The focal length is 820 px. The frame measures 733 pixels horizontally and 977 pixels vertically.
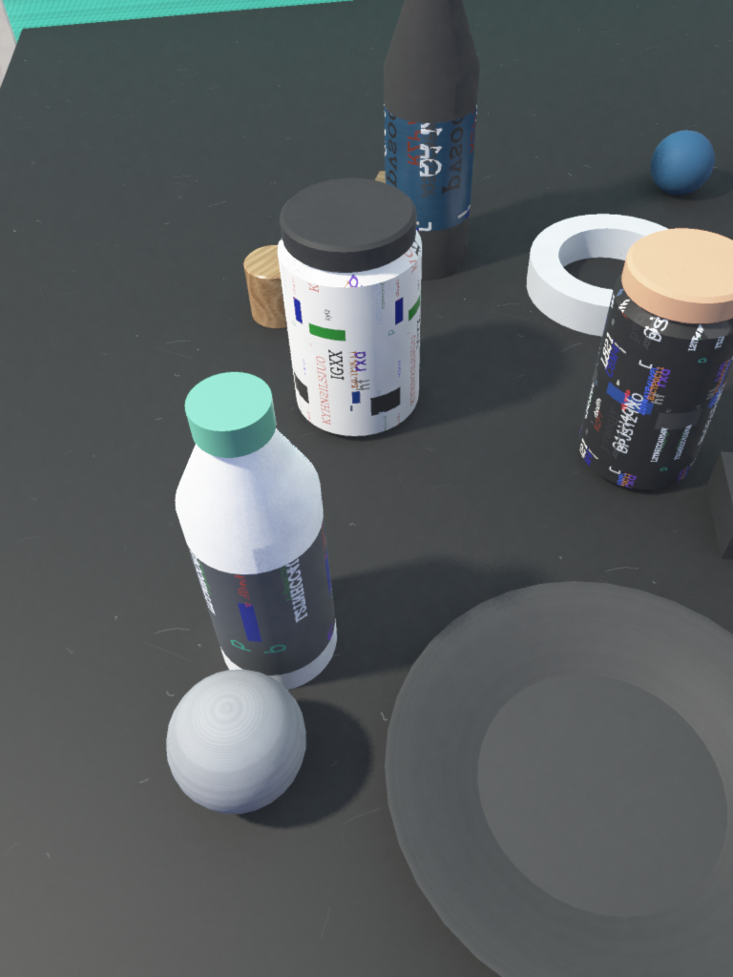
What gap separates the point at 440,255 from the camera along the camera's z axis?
0.580m

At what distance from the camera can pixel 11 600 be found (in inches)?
16.53

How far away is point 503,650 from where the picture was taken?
37.8cm

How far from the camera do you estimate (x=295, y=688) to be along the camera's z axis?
0.382 m

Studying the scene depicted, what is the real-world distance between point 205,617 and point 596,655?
191 millimetres

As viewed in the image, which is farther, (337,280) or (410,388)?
(410,388)

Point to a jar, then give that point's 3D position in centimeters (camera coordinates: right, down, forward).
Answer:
[352, 303], at (-0.7, -9.3, 41.2)

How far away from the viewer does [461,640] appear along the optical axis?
0.374 metres

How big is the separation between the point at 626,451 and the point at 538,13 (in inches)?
28.56

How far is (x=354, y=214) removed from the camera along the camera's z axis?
16.21 inches

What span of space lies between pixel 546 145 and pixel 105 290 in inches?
15.96

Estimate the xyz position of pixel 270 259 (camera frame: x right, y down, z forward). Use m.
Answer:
(-0.064, -0.153, 0.544)

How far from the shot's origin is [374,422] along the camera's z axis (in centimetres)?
47.6

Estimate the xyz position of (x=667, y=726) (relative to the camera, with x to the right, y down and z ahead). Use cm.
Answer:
(13.3, 10.5, 35.9)

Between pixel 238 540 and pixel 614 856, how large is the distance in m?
0.195

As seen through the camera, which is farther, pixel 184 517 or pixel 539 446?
pixel 539 446

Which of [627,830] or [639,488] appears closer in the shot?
[627,830]

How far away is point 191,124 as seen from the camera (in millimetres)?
774
